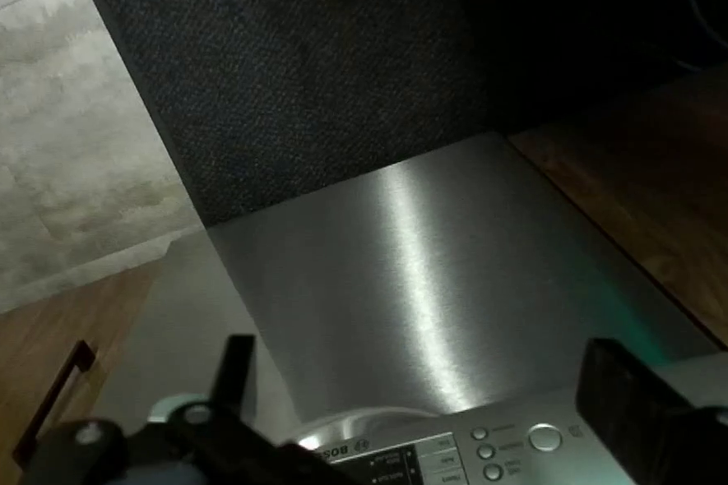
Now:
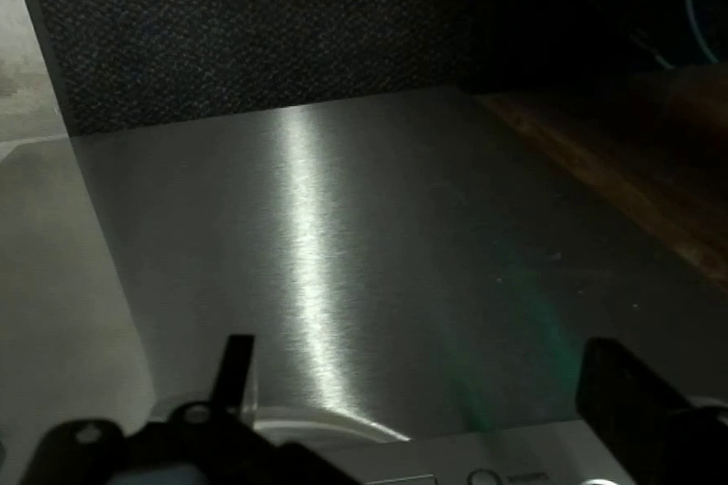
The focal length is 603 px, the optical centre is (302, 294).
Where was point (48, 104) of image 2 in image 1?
[185, 204]
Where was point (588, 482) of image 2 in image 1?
[536, 425]
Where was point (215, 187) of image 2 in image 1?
[316, 257]
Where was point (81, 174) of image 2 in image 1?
[222, 260]
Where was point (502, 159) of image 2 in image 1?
[523, 201]
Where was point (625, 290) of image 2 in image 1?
[592, 301]
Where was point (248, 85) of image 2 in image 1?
[330, 160]
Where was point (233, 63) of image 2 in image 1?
[315, 146]
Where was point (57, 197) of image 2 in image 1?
[211, 281]
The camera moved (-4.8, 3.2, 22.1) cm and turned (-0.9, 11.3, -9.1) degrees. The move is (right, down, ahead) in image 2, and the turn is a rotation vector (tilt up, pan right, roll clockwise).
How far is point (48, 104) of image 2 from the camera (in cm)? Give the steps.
In image 1: (185, 204)
Lens distortion: small
Without the rotation = (185, 204) rotated by (0.9, -11.3, 9.1) degrees = (73, 160)
Parallax in y = 160 − 104 = 56 px
Pixels from centre = 160 − 294 = -134 px
Depth = (focal length × move down − pixels from centre × move ahead) ÷ parallax = (603 × 3.2 − (-134) × 22.1) ÷ 56 = (1929.6 − (-2961.4)) ÷ 56 = 4891 ÷ 56 = 87.3 cm
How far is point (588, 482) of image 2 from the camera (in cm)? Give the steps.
In image 1: (536, 425)
Lens distortion: small
Without the rotation = (536, 425) rotated by (0.9, -11.3, 9.1) degrees = (386, 433)
Parallax in x = 386 − 588 = -202 px
Pixels from centre = 386 − 302 = 84 px
Depth = (focal length × move right − pixels from centre × move ahead) ÷ parallax = (603 × (-4.8) − 84 × 22.1) ÷ (-202) = (-2894.4 − 1856.4) ÷ (-202) = -4750.8 ÷ (-202) = 23.5 cm
